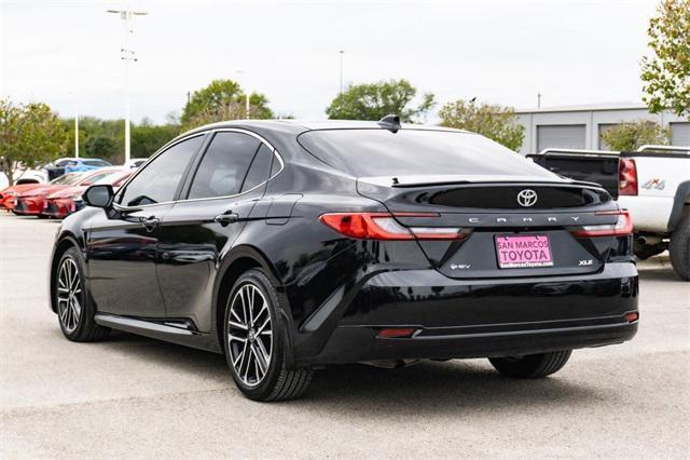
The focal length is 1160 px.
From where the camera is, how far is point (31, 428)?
19.1 feet

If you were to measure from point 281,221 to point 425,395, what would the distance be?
1.34 meters

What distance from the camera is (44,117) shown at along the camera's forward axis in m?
52.2

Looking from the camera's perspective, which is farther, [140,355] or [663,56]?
[663,56]

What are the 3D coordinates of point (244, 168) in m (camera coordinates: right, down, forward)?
(-0.61, -0.37, 7.04)

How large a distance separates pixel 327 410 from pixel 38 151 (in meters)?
46.5

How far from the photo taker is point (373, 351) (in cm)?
580

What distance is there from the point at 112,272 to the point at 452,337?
327cm

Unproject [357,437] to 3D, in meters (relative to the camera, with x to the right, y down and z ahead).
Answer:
(0.06, 1.00, 5.61)

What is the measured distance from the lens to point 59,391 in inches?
268

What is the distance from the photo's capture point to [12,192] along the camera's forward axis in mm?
34625

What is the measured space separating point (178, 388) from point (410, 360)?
1674 mm

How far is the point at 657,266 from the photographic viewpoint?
17.3m

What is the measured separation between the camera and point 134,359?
26.5 feet

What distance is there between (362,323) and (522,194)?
1110mm

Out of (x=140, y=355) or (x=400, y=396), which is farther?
(x=140, y=355)

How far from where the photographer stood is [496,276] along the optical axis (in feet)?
19.4

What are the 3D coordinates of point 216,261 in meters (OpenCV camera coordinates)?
(-0.75, 0.19, 6.82)

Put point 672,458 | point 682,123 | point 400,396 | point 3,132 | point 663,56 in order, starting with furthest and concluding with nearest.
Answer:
point 682,123 → point 3,132 → point 663,56 → point 400,396 → point 672,458

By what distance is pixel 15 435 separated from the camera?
18.5 feet

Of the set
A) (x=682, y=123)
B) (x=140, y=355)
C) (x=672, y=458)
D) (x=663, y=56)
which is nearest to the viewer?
(x=672, y=458)

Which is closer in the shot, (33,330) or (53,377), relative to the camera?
(53,377)

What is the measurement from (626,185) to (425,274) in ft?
30.2
